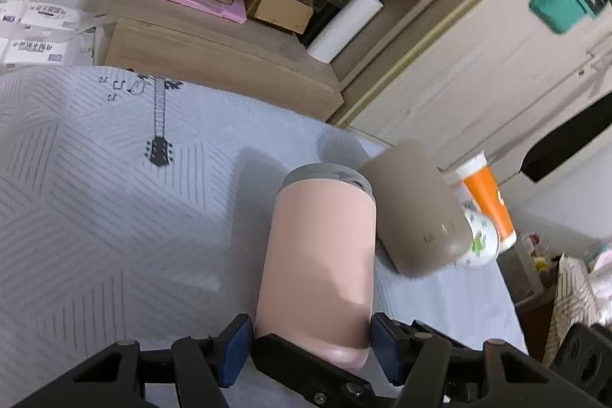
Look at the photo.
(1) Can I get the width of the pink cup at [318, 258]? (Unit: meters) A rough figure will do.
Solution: 0.06 meters.
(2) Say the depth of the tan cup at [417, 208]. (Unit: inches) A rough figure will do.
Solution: 10 inches.
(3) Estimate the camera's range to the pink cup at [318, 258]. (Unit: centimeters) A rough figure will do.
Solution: 15 centimeters.
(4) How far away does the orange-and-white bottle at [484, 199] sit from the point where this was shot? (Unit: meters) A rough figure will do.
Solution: 0.40 meters.
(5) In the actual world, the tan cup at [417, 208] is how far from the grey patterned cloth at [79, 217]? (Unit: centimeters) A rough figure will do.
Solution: 23 centimeters.
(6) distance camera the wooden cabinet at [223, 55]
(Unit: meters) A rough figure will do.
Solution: 0.47 meters.
